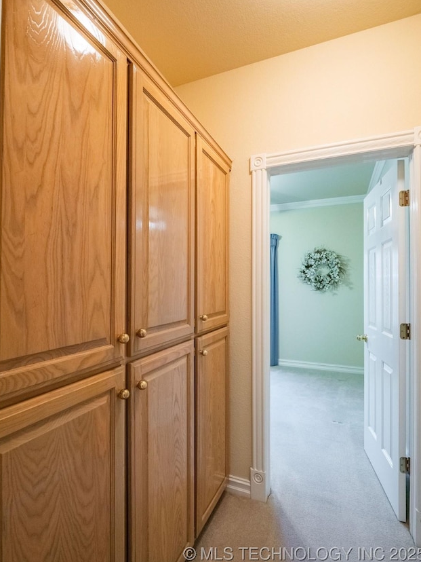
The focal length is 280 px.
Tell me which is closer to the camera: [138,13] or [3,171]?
[3,171]

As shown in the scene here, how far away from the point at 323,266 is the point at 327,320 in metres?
0.86

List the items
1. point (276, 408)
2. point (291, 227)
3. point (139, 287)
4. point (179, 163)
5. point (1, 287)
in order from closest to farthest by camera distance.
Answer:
point (1, 287), point (139, 287), point (179, 163), point (276, 408), point (291, 227)

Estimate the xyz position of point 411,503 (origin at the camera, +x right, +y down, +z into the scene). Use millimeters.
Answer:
(1065, 1179, 1455)

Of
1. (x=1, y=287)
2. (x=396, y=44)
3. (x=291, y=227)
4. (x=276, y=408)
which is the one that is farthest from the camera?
(x=291, y=227)

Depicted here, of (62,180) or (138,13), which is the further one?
(138,13)

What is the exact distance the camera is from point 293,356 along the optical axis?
182 inches

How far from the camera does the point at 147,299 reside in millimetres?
987

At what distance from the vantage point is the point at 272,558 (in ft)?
4.39

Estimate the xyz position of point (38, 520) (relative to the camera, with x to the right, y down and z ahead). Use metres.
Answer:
(-0.39, 0.54, 0.63)

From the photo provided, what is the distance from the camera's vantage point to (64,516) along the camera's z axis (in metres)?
0.69

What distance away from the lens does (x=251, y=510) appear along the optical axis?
1.62 metres

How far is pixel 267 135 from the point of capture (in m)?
1.73

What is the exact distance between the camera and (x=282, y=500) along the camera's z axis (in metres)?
1.71

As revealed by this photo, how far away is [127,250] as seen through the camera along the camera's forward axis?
90 centimetres

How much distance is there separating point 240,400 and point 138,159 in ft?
4.92

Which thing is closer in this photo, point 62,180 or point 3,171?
point 3,171

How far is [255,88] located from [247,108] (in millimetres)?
124

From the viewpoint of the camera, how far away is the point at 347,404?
3144 millimetres

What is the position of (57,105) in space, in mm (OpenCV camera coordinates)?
(-369, -422, 668)

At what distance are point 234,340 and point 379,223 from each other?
132cm

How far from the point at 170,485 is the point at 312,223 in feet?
14.1

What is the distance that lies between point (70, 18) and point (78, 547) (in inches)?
53.7
